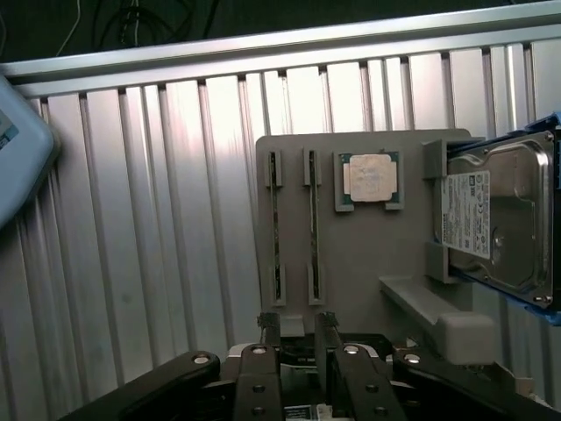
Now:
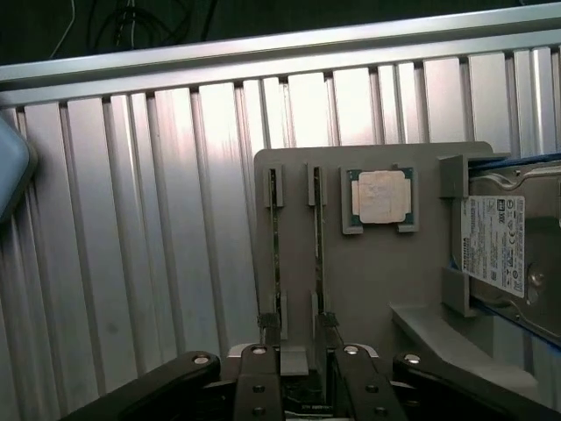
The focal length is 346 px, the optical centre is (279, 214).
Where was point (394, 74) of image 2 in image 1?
[382, 68]
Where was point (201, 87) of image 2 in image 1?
[207, 79]
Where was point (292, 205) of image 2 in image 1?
[290, 185]
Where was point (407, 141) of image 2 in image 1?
[394, 128]
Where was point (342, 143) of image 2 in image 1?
[335, 130]
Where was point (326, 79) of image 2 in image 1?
[321, 72]
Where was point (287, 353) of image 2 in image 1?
[285, 320]
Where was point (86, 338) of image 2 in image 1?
[103, 308]
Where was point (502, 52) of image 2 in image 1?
[480, 48]
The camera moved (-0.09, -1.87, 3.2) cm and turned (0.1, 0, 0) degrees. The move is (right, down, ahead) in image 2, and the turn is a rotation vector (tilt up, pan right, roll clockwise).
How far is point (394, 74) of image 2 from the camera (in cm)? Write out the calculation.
In image 1: (382, 68)
Lens distortion: small
Corrected for the turn = (382, 68) rotated by (-0.1, 0, 0) degrees = (382, 69)
Shift in x = 382 − 394 = -12 px
Pixels from centre = 382 − 279 = 103 px
Depth = (focal length × move right − pixels from centre × move ahead) / shift = (346 × (-0.09) − 103 × 3.2) / (-12) = (-31.14 − 329.6) / (-12) = -360.74 / (-12) = 30.1 cm
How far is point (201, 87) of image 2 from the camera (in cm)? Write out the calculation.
In image 1: (207, 79)
Lens distortion: small
Corrected for the turn = (207, 79) rotated by (-0.1, 0, 0) degrees = (207, 80)
Shift in y = 80 − 87 = -7 px, too small to triangulate
Depth by eye ≈ 30.3 cm
